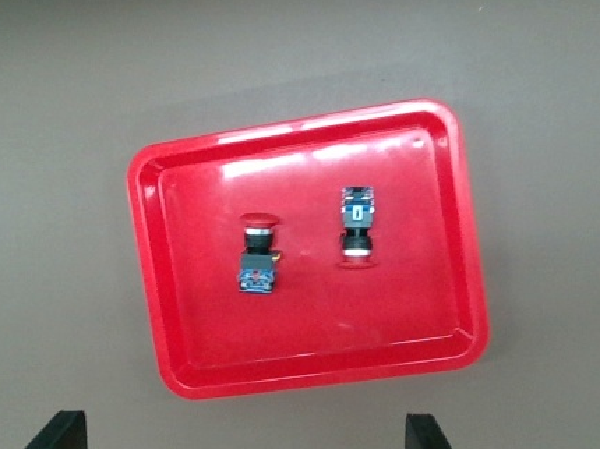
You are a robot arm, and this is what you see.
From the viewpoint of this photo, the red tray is fifty-five centimetres away.
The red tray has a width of thirty-three centimetres.
